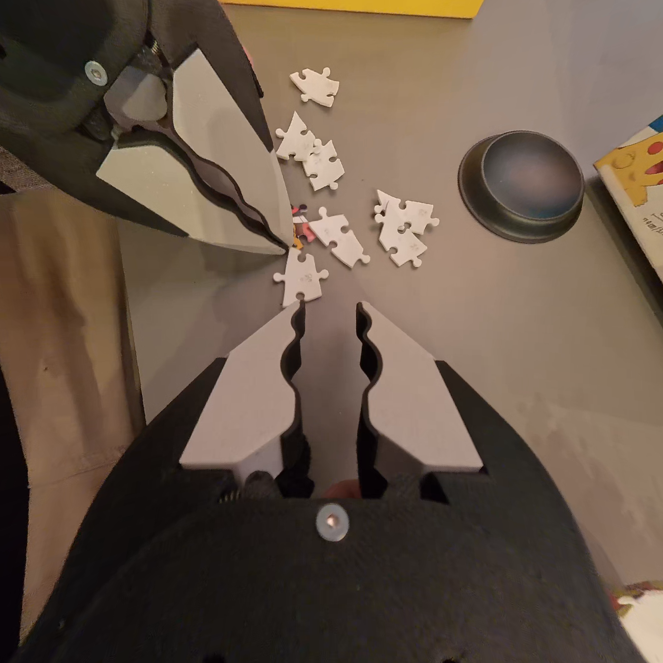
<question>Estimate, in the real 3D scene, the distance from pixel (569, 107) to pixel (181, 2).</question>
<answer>That's roughly 11.2in.</answer>
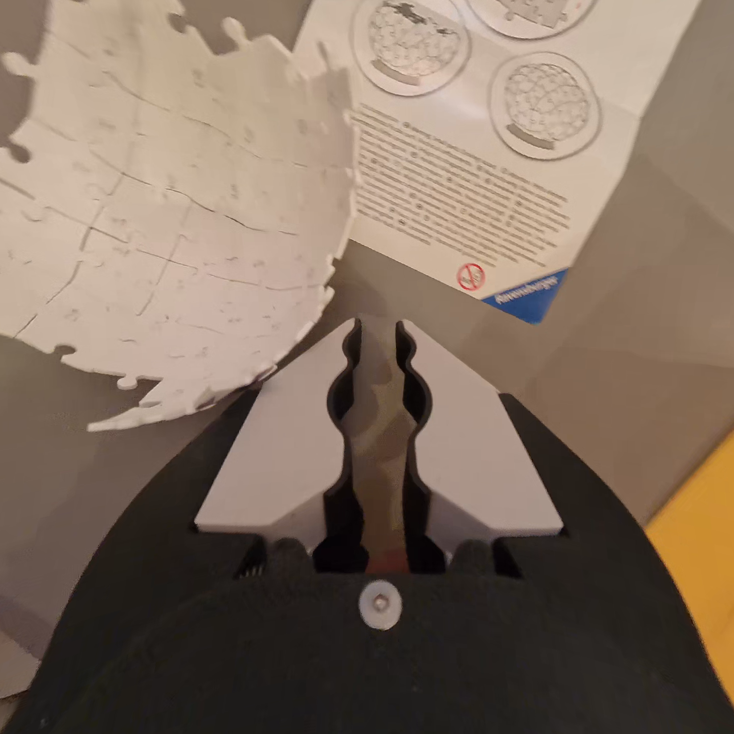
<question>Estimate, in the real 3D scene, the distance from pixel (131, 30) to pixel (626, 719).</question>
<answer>That's roughly 7.4in.</answer>
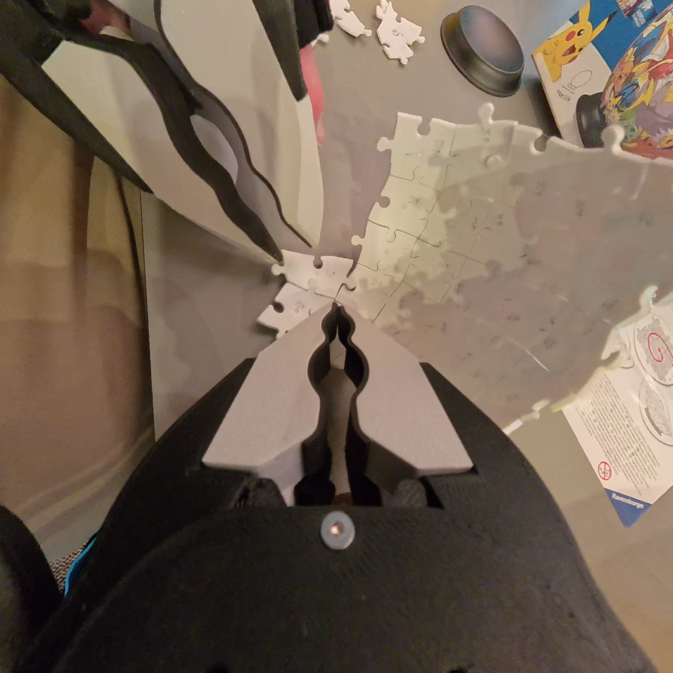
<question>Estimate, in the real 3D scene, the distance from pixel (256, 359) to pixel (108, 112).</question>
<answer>That's roughly 3.7in.</answer>
